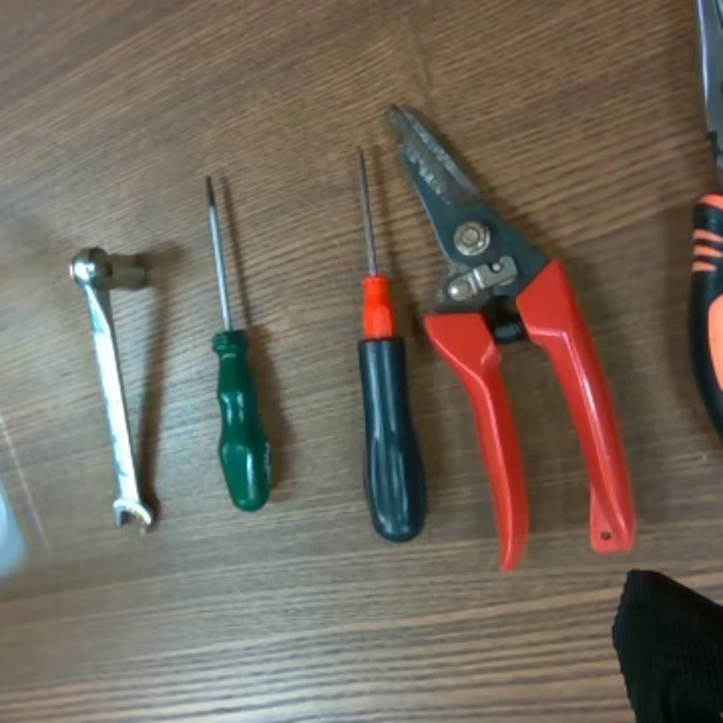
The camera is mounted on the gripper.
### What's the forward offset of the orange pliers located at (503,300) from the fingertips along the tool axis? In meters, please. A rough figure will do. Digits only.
0.15

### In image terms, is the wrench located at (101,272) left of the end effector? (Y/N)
Y

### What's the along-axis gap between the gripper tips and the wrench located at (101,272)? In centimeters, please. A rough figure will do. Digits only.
18

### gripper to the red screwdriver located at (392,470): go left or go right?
right

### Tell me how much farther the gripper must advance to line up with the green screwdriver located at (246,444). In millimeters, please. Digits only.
148

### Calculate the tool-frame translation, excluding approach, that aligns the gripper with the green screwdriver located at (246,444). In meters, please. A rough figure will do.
0.02 to the left, 0.07 down

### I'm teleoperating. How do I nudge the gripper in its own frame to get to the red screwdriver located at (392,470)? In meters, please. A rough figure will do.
0.03 to the right, 0.06 down, 0.13 forward

